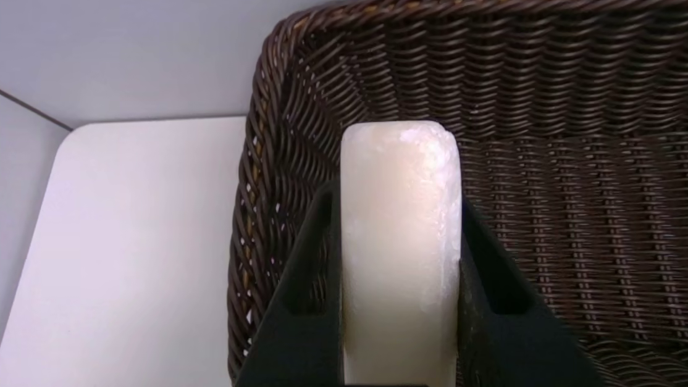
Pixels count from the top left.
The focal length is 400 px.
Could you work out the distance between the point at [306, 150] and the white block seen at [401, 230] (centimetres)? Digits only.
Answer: 13.0
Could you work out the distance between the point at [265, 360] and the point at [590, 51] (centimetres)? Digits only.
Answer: 20.9
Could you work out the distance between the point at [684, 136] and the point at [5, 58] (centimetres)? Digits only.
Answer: 43.4
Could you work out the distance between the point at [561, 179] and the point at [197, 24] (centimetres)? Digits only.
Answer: 23.2
